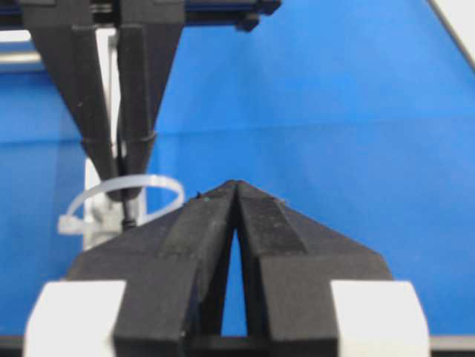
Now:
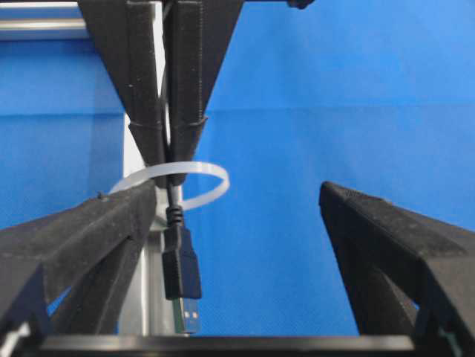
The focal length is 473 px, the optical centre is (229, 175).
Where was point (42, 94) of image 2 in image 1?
[8, 123]
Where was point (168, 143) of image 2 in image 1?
[122, 159]
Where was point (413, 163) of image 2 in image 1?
[368, 175]
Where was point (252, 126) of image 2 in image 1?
[213, 146]
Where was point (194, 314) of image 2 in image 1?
hidden
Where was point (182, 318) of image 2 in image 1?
hidden
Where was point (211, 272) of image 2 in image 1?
hidden
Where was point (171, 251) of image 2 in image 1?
hidden
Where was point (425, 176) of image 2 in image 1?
[379, 187]
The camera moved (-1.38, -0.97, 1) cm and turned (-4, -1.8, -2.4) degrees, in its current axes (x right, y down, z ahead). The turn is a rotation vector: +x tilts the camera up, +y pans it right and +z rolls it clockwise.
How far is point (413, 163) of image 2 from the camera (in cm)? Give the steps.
Same point in image 1: (368, 175)
Lens distortion: small
Without the rotation = (368, 175) rotated by (4, 1.8, 2.4) degrees = (385, 148)
Parallax in x = 385 - 413 = -28 px
Pixels from centre = 385 - 229 = 156 px
Depth = (focal length * move right - pixels from centre * move ahead) / parallax = (473 * (-1.38) - 156 * 1) / (-28) = (-652.74 - 156) / (-28) = -808.74 / (-28) = 28.9 cm
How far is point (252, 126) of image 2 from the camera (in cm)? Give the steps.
Same point in image 1: (213, 146)
Lens distortion: small
Without the rotation = (213, 146) rotated by (4, 1.8, 2.4) degrees = (230, 112)
Parallax in x = 230 - 252 = -22 px
Pixels from centre = 230 - 229 = 1 px
Depth = (focal length * move right - pixels from centre * move ahead) / parallax = (473 * (-1.38) - 1 * 1) / (-22) = (-652.74 - 1) / (-22) = -653.74 / (-22) = 29.7 cm
